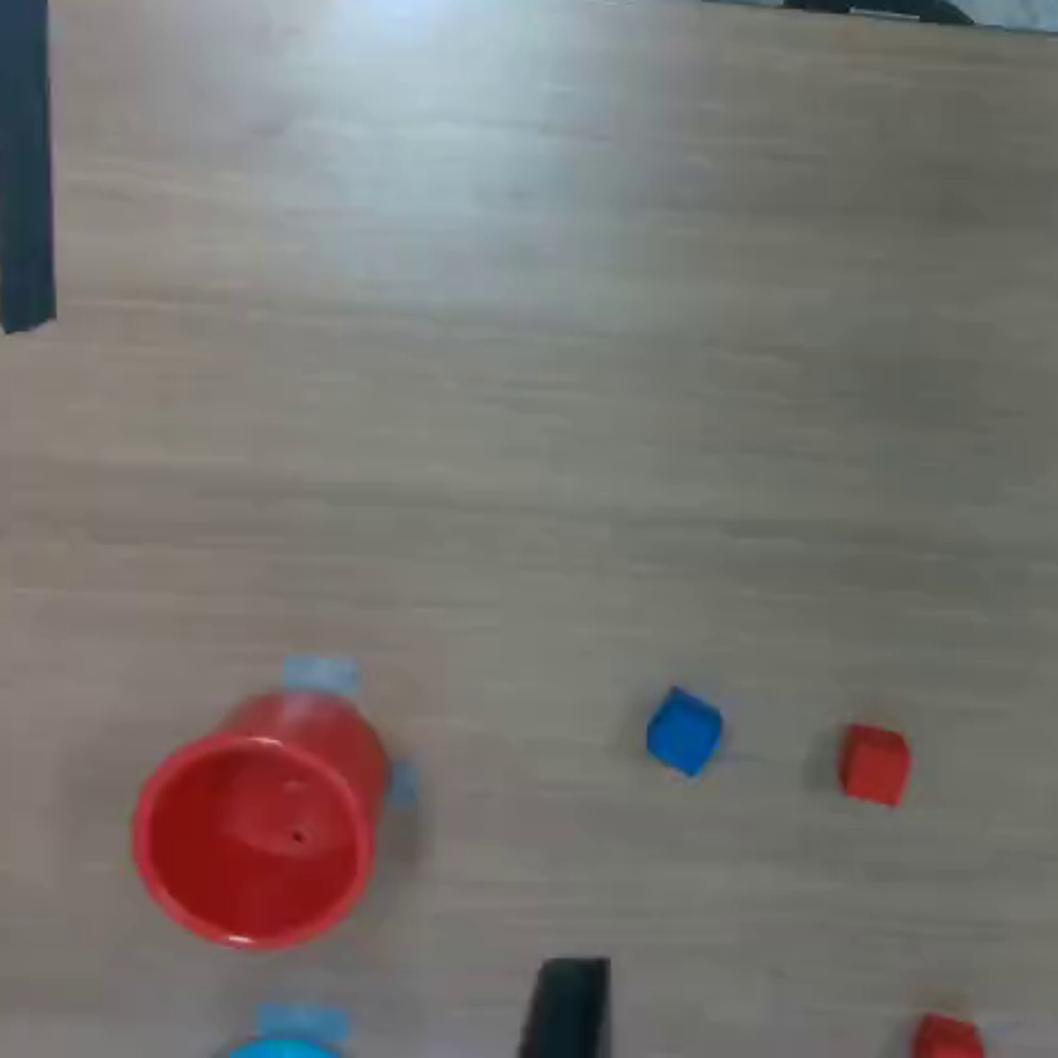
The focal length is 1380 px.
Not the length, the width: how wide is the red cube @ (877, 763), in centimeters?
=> 3.1 cm
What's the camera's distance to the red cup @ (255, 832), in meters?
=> Looks like 0.635 m.
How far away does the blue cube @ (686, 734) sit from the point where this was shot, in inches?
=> It's about 23.9 in away.
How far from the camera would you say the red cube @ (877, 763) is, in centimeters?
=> 61.8 cm from the camera.
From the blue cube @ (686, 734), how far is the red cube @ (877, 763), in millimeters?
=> 87 mm
